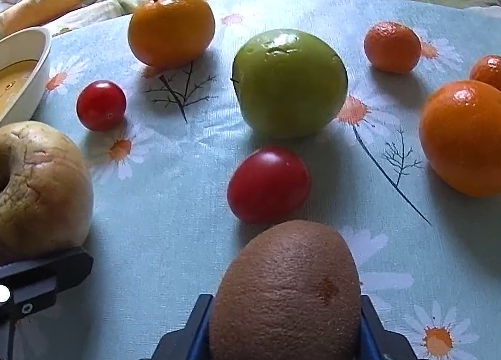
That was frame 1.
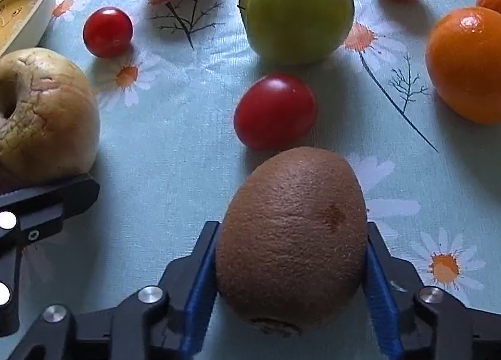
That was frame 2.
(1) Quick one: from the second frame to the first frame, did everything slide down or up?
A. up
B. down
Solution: B. down
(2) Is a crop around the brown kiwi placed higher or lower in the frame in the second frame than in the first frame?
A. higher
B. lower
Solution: A. higher
